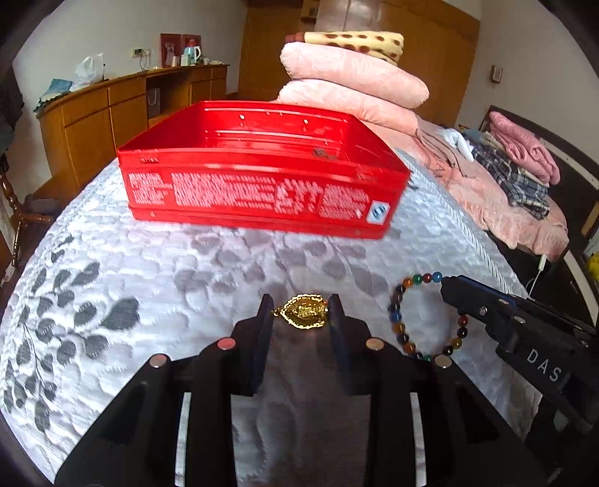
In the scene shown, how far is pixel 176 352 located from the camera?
10.4 centimetres

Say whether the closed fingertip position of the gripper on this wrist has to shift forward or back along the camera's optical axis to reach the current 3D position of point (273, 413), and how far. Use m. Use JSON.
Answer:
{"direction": "back", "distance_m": 0.040}

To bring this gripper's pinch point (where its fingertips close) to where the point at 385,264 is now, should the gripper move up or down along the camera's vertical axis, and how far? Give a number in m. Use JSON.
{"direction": "up", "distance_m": 0.020}

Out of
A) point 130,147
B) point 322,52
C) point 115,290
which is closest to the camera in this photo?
point 115,290

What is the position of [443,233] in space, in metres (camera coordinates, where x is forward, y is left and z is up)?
(0.228, -0.163, 0.014)

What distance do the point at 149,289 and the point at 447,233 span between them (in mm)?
293

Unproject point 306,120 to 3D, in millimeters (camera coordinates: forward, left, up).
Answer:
(324, -8, 197)

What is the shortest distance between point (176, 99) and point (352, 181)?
2.42 m

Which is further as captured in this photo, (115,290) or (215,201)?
(215,201)

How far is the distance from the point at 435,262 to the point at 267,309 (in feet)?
0.55

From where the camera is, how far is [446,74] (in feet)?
6.83

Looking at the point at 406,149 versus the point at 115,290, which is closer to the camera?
the point at 115,290

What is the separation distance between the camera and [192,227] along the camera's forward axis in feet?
0.58

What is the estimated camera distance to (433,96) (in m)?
2.39

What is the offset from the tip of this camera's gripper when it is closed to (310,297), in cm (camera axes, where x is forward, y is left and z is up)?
(0.2, -0.5, 0.5)

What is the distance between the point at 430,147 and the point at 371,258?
0.86 meters

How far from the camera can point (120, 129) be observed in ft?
3.52

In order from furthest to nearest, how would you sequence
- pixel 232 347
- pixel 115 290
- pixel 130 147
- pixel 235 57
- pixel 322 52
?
pixel 235 57 → pixel 322 52 → pixel 130 147 → pixel 115 290 → pixel 232 347

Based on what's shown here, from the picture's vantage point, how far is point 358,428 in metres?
0.09

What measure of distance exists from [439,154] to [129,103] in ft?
6.22

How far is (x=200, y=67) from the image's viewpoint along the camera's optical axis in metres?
1.62

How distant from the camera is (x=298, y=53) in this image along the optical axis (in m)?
0.70

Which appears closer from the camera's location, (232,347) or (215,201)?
(232,347)

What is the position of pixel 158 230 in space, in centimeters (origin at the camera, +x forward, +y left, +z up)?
(16.8, 12.1, 1.3)

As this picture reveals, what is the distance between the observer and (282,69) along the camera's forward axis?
295.4 centimetres

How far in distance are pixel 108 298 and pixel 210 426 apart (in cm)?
13.2

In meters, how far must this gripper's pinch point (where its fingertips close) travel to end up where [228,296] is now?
0.05
